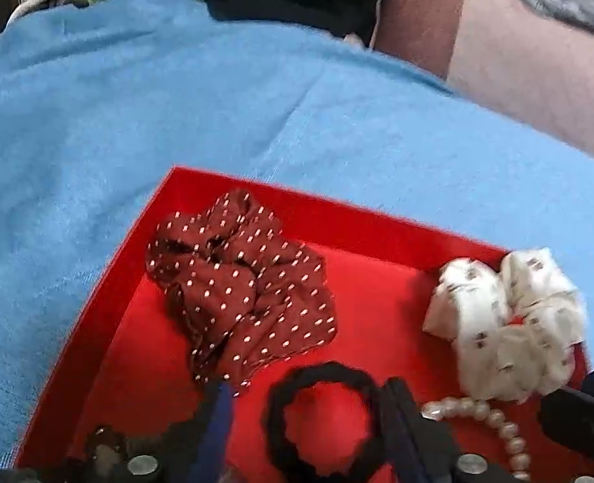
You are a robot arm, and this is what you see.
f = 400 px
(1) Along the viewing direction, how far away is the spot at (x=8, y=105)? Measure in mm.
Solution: 284 millimeters
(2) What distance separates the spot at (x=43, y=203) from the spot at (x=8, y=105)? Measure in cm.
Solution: 17 centimeters
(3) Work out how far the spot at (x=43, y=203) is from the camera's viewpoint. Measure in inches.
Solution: 8 inches
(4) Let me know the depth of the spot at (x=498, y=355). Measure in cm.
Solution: 16 centimeters
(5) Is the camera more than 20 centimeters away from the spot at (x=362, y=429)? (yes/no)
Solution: no
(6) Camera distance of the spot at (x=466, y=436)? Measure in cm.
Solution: 15 centimeters
